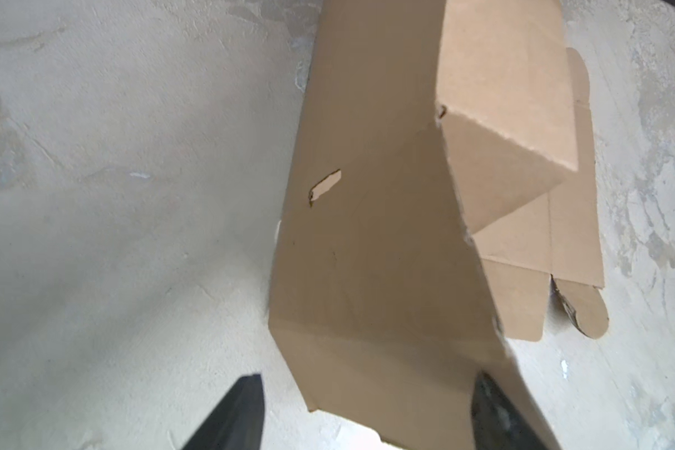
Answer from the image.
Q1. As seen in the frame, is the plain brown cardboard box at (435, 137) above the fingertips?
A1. yes

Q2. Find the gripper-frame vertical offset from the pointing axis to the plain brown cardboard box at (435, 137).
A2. 0.053 metres up

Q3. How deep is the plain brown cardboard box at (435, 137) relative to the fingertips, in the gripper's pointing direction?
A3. ~0.034 metres

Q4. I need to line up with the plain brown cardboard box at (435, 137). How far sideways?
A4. 0.018 metres to the right

